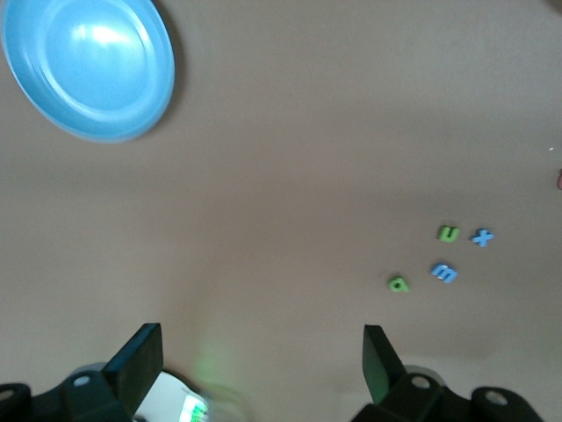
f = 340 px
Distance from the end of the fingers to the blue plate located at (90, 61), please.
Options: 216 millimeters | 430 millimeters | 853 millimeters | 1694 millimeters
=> 430 millimeters
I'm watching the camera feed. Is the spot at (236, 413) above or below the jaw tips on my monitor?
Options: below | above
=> below
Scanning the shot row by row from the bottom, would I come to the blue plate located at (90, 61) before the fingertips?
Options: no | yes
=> no
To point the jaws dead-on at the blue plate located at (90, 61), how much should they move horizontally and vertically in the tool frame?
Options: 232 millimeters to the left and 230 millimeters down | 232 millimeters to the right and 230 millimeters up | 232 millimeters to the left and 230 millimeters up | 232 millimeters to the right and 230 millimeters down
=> 232 millimeters to the left and 230 millimeters up
